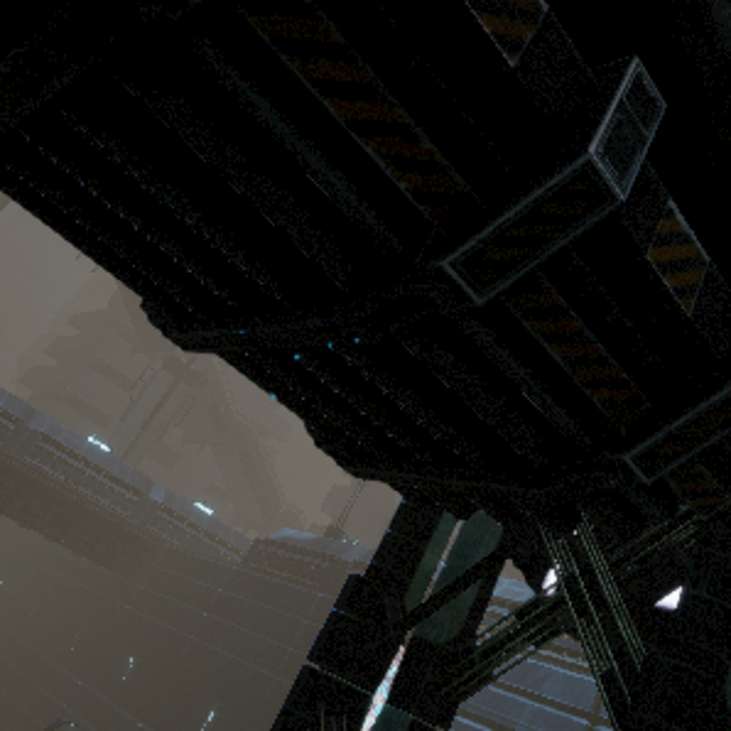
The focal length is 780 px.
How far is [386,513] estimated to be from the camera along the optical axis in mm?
52166

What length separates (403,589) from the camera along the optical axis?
5987mm

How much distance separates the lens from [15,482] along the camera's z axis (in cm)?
3556

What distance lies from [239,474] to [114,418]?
1114 cm

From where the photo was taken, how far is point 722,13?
285cm

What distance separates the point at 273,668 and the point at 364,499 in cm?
2688

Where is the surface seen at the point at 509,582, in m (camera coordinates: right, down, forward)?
(4.51, 6.53, 23.78)

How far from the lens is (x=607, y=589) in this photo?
4491mm

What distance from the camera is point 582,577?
15.1ft

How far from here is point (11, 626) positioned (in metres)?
44.4

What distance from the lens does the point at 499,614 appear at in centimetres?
2287

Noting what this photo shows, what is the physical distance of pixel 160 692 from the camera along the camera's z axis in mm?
31832

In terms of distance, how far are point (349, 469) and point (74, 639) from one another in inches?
1485

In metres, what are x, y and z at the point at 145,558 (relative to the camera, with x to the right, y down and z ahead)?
(-9.34, 8.54, 38.71)

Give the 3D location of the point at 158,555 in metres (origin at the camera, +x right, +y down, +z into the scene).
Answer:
(-8.66, 8.31, 38.02)
